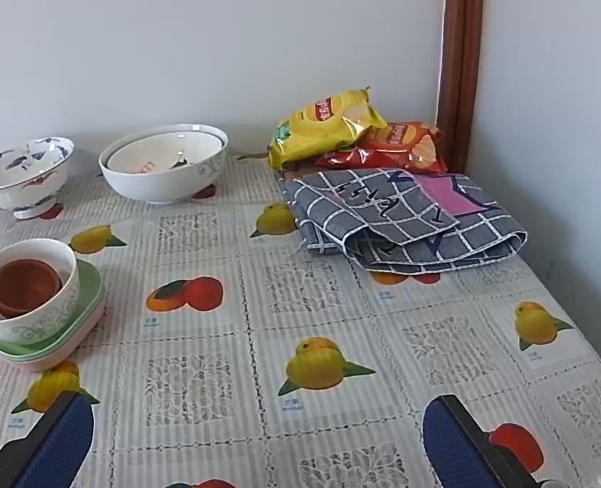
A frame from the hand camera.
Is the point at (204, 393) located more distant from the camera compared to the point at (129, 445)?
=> Yes.
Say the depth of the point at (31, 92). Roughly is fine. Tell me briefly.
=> Close to 0.62 m.
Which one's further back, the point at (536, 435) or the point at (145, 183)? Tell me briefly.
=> The point at (145, 183).
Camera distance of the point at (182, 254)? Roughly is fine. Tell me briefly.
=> Approximately 0.52 m.
